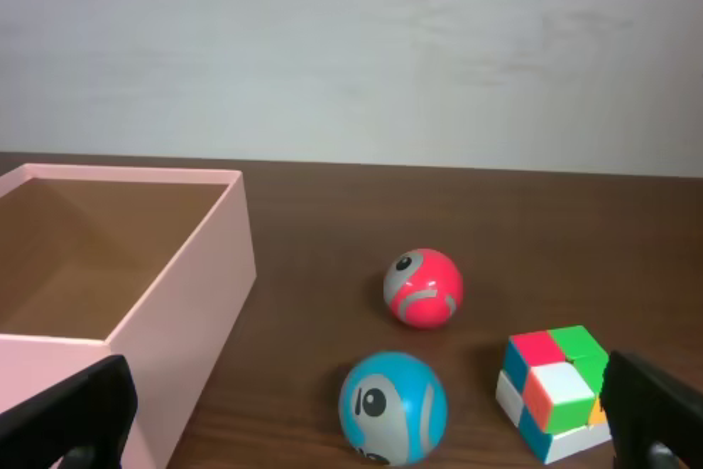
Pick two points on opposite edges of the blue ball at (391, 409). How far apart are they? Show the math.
True size: about 5.7 cm
Opposite edges: (340, 409), (446, 409)
Size in the image = 446 - 340 = 106 px
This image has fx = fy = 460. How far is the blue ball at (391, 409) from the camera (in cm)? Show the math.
Depth = focal length * true size / size in the image = 460 * 5.7 / 106 = 24.7 cm
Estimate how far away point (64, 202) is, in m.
0.389
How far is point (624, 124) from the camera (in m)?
0.580
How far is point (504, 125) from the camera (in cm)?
60.0
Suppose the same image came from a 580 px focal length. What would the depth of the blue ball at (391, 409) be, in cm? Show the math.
Depth = focal length * true size / size in the image = 580 * 5.7 / 106 = 31.2 cm
